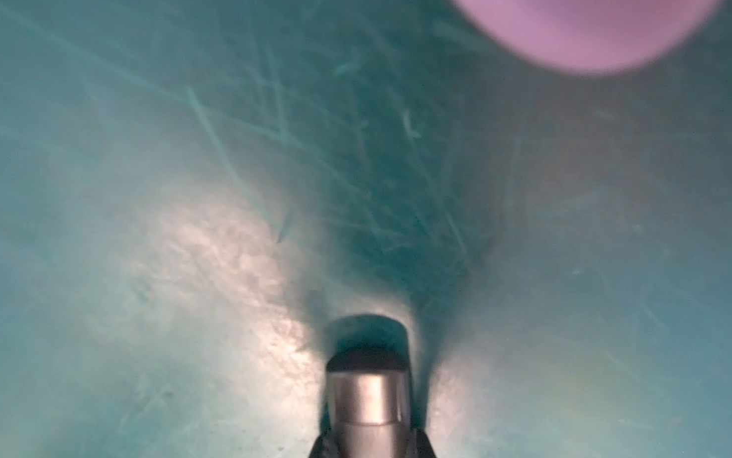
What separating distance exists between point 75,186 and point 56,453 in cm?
9.2

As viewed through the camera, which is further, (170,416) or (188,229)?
(170,416)

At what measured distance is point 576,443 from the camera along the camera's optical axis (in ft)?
0.304

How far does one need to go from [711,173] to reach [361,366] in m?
0.078

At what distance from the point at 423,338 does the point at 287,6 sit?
0.221 ft

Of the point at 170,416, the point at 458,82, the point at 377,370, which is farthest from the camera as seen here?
the point at 170,416

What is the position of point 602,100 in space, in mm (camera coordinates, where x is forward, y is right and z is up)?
(54, 40, 20)

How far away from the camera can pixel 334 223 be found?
67mm

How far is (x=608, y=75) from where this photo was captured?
0.173 ft

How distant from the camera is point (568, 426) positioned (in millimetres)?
90

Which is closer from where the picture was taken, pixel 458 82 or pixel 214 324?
pixel 458 82

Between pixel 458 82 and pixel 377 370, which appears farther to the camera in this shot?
pixel 377 370

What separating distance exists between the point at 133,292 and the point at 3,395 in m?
0.058

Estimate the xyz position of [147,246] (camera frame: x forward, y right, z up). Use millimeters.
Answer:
(72, -45, -3)

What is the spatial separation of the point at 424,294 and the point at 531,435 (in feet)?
0.187

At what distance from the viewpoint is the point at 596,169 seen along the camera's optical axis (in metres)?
0.059

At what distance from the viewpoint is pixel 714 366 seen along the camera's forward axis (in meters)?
0.077

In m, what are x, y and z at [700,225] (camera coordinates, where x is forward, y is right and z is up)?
(0.062, 0.066, 0.001)

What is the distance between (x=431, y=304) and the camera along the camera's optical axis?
0.244ft

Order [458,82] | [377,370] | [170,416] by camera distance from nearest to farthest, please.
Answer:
[458,82]
[377,370]
[170,416]

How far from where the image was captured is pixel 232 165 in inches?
2.47

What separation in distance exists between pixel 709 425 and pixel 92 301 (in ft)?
0.530

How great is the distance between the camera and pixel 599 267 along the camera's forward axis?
6.7 centimetres
